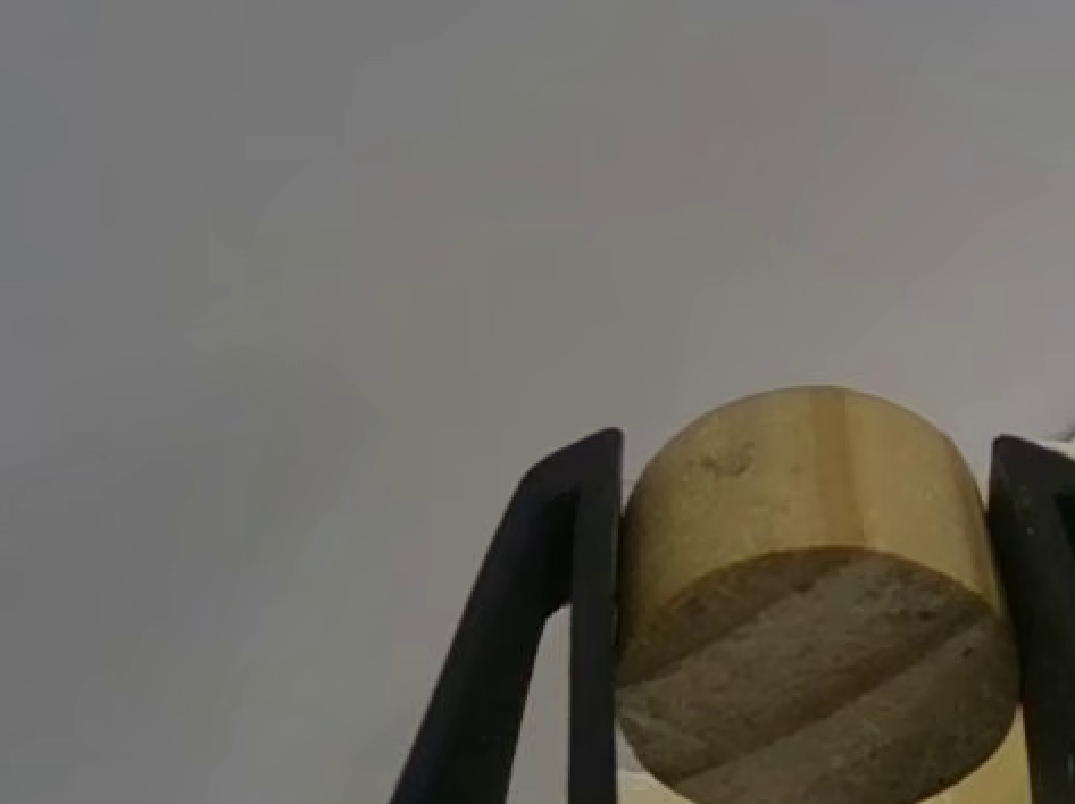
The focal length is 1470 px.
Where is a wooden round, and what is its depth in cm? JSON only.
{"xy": [819, 634], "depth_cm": 11.2}
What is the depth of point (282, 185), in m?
0.205
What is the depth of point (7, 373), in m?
0.195
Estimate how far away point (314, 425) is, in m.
0.236
